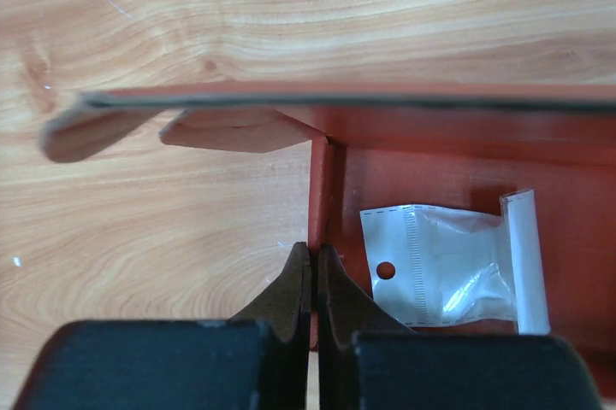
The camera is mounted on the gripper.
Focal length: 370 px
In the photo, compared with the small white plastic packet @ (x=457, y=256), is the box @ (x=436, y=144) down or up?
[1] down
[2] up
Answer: 2
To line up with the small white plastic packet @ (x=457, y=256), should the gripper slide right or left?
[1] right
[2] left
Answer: 1
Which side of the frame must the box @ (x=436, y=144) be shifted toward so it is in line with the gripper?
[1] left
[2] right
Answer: 1
